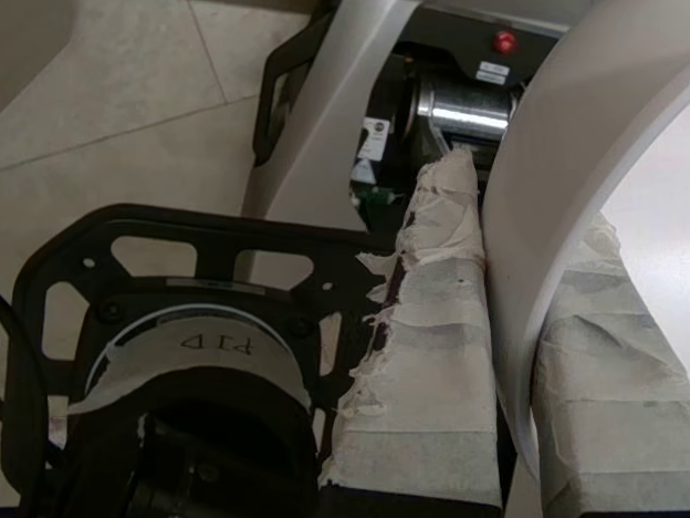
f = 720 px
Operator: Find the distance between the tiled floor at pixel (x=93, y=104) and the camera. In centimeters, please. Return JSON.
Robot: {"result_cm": 117.4}
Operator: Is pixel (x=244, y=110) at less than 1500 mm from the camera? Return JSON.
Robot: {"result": true}
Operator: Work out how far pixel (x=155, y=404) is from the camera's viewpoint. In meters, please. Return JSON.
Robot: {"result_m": 0.253}
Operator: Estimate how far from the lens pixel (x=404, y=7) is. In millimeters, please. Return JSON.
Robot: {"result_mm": 891}
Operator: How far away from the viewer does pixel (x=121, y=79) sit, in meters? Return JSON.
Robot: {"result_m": 1.157}
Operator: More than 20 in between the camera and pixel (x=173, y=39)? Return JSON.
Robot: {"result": true}
